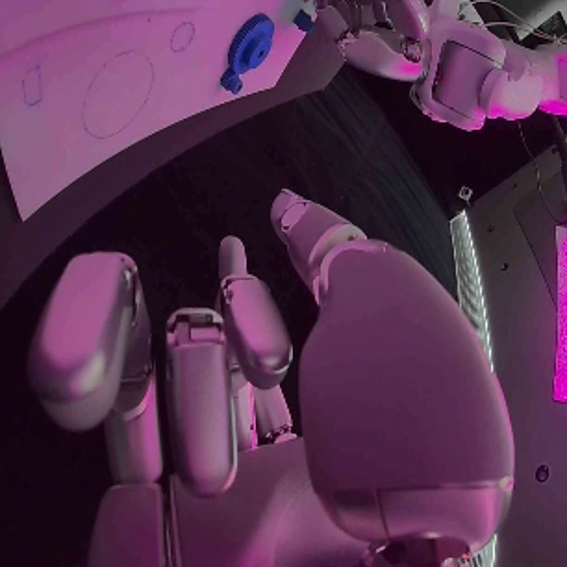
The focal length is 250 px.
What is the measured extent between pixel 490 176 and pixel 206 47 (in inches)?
115.49

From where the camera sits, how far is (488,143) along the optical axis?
1829mm

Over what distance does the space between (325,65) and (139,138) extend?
0.53m

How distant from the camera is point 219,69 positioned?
9.21 inches

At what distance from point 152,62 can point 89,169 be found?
0.09m

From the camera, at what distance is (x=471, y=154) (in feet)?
6.37

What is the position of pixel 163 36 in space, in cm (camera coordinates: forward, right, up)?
(14.2, -9.1, 14.9)

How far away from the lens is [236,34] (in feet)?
0.68

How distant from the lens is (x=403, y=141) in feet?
6.95

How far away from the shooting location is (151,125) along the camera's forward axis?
21.0 centimetres

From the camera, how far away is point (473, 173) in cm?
202.1

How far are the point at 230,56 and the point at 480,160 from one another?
110.00 inches

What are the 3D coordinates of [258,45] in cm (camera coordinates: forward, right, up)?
(22.3, -2.9, 20.5)

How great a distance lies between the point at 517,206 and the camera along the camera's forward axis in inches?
64.29

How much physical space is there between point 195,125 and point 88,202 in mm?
160

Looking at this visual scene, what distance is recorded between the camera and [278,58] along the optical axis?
32.3cm

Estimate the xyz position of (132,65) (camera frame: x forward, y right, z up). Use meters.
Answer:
(0.138, -0.111, 0.128)
